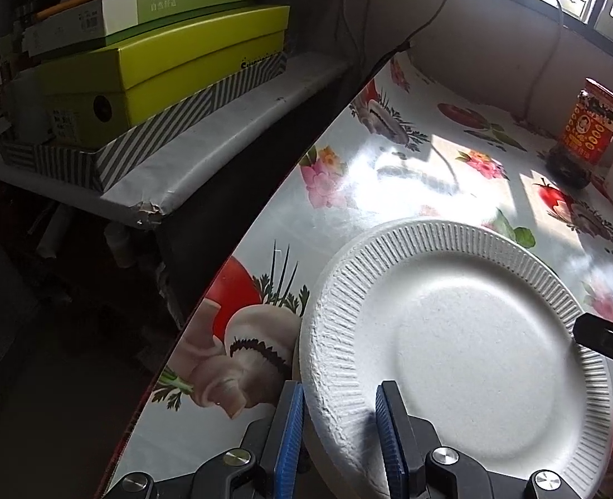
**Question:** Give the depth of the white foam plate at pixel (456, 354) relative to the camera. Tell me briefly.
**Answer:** The range from the camera to the white foam plate at pixel (456, 354) is 147 millimetres.

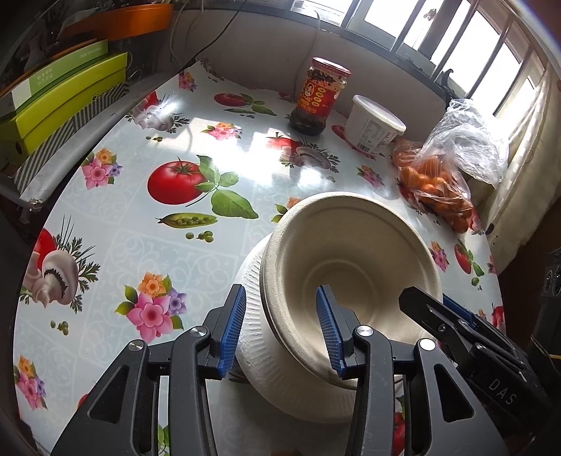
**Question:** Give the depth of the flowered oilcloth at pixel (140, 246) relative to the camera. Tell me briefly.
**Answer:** The range from the camera to the flowered oilcloth at pixel (140, 246) is 164 millimetres.

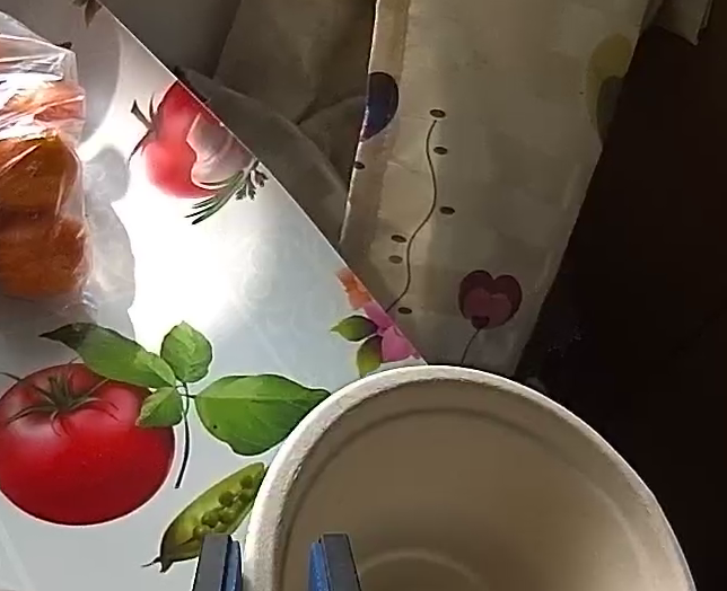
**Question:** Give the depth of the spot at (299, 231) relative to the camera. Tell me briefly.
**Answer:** The range from the camera to the spot at (299, 231) is 299 millimetres.

